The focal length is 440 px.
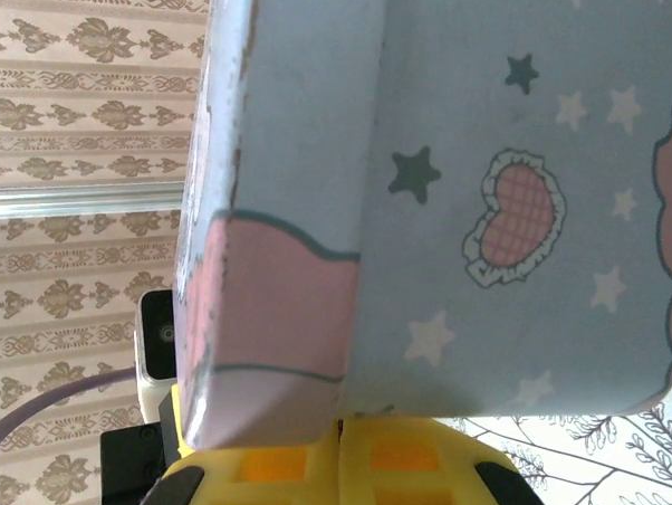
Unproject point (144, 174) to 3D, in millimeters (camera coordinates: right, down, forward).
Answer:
(-353, -143, 795)

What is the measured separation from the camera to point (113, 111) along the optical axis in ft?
2.048

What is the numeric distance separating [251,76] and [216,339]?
30 millimetres

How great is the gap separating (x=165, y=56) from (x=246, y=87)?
0.593m

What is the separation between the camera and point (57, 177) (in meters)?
0.746

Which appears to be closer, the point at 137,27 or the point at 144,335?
the point at 144,335

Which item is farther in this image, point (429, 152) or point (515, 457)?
point (515, 457)

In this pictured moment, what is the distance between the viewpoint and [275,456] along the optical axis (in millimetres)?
71

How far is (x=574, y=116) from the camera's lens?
0.056m

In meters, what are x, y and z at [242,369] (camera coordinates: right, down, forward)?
(-0.011, 0.014, 0.054)

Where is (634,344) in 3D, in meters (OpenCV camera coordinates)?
(0.043, 0.013, 0.063)

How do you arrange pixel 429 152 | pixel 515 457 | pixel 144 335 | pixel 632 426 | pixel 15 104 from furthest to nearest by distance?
pixel 15 104, pixel 144 335, pixel 515 457, pixel 632 426, pixel 429 152

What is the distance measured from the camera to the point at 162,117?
0.659 m

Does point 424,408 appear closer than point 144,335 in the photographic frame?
Yes

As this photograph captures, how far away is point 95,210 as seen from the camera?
2.631ft

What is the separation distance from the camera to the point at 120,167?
756 mm

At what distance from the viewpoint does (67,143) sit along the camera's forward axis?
0.670 meters

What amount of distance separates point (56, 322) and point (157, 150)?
338 millimetres

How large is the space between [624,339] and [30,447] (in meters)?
0.836

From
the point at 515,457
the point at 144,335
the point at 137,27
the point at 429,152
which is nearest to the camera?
the point at 429,152

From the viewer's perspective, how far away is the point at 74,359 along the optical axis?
71.7 cm

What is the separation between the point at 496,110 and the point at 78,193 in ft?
2.884

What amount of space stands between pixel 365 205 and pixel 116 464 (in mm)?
159
